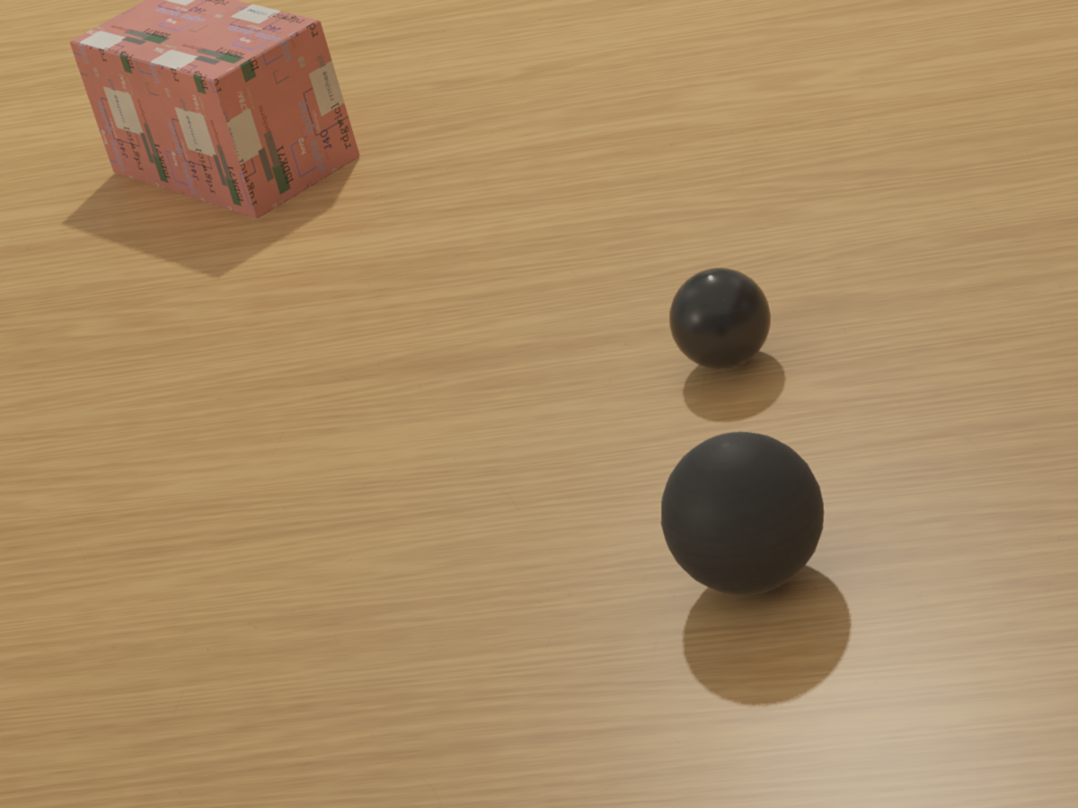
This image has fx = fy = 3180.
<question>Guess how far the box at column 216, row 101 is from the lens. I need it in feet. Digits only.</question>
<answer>4.7</answer>
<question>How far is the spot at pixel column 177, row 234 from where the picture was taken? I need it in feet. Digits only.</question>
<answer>4.8</answer>
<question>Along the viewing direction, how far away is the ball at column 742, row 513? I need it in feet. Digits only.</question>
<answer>3.5</answer>
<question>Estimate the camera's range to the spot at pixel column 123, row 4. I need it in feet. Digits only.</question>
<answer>5.7</answer>
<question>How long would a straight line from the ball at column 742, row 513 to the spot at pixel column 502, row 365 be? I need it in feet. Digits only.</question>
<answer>0.8</answer>
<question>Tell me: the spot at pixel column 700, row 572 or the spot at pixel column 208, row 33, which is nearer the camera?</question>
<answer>spot at pixel column 700, row 572</answer>
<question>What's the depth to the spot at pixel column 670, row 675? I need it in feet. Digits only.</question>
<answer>3.6</answer>
